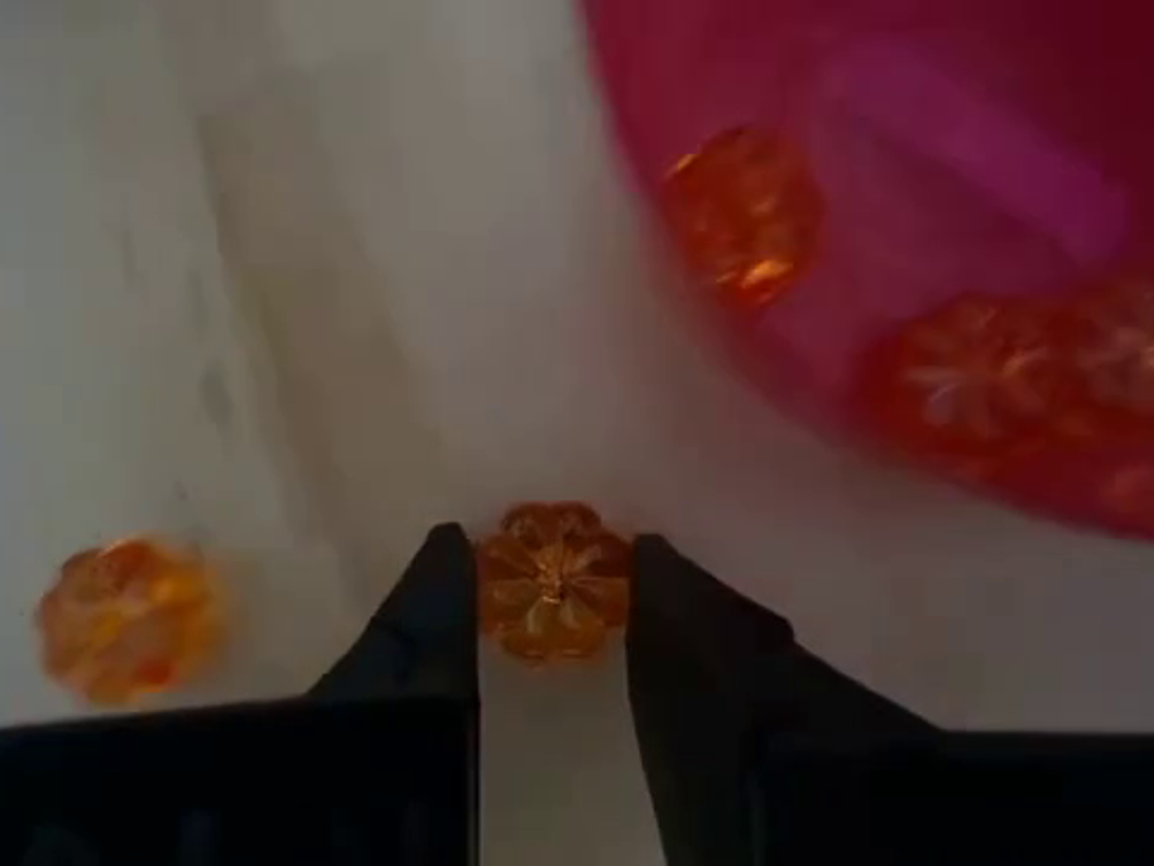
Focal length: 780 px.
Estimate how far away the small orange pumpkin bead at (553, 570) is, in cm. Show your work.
True size ≈ 2.2 cm
Opposite edges: (550, 504), (558, 661)
Apparent size = √((558 - 550)² + (661 - 504)²) = 157 px
Depth = focal length · true size / apparent size = 780 · 2.2 / 157 = 10.9 cm
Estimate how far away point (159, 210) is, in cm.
12.4
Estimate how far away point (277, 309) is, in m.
0.121
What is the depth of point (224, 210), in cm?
12.4
